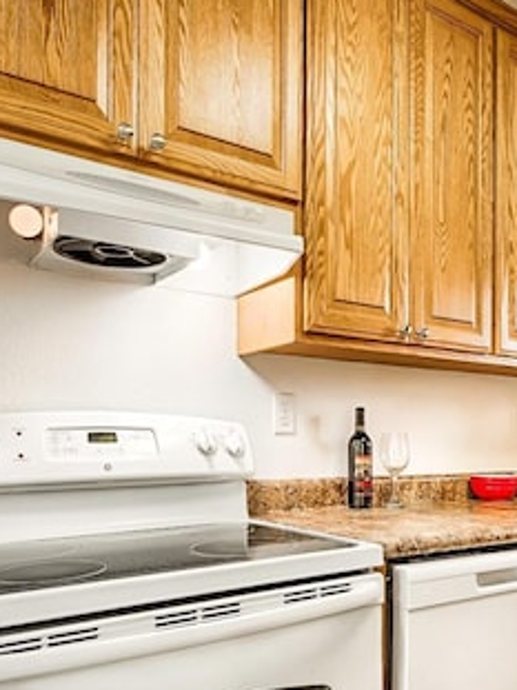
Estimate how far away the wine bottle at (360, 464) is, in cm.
199.7
